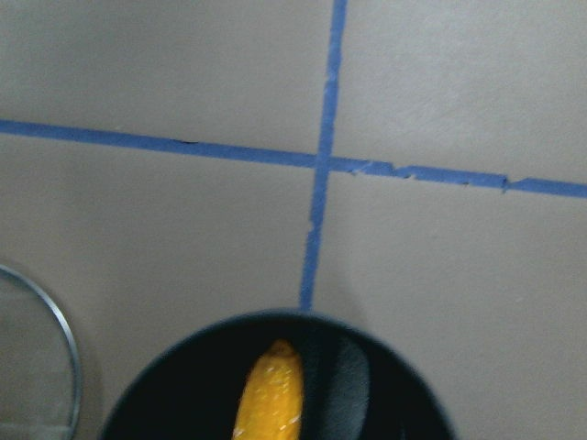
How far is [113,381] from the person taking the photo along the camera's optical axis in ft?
0.909

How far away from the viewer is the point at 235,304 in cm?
28.2

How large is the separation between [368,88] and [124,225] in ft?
0.634

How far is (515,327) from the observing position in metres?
0.280

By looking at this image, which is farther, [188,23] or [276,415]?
[188,23]

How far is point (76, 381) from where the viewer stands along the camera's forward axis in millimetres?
276

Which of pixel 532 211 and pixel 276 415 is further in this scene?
pixel 532 211

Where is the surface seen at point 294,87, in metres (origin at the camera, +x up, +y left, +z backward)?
(0.092, 0.000, -0.298)

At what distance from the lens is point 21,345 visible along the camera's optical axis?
28.0 centimetres

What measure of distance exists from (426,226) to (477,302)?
59 millimetres

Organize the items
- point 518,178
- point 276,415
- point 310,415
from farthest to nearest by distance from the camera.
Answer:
point 518,178, point 310,415, point 276,415

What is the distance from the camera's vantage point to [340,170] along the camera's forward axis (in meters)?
0.291

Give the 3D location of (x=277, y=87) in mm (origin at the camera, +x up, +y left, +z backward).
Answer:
(92, 12, -298)

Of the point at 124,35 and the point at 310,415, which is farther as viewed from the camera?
the point at 124,35

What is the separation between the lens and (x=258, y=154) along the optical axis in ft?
0.961

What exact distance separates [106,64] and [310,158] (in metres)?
0.160

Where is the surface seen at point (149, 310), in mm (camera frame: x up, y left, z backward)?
(-61, 96, -282)

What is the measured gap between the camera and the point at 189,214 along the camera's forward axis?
289 mm

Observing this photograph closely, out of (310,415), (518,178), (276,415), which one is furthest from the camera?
(518,178)

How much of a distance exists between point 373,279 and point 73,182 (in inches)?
8.48

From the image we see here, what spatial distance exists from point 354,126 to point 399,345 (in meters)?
0.150

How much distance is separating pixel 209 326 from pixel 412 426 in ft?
0.471

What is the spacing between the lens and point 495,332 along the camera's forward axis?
11.01 inches
